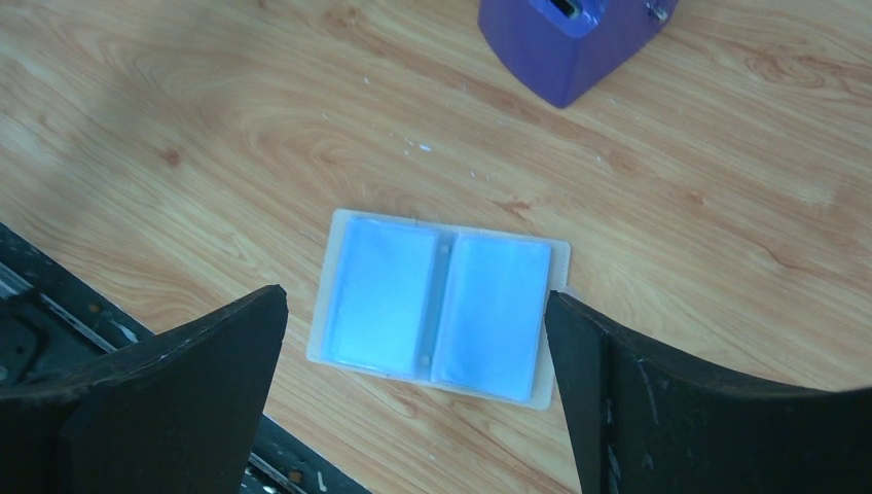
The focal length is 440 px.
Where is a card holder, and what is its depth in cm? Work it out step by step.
Location: (434, 288)
Edge pixels: (427, 385), (454, 226)
Size in pixels = √((454 − 427)² + (385 − 226)²) = 161 px
Actual size ≈ 10.2 cm
Depth = focal length × actual size / size in pixels = 440 × 10.2 / 161 = 27.9 cm
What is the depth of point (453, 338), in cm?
27.3
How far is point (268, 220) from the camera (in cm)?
31.6
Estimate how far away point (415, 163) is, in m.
0.306
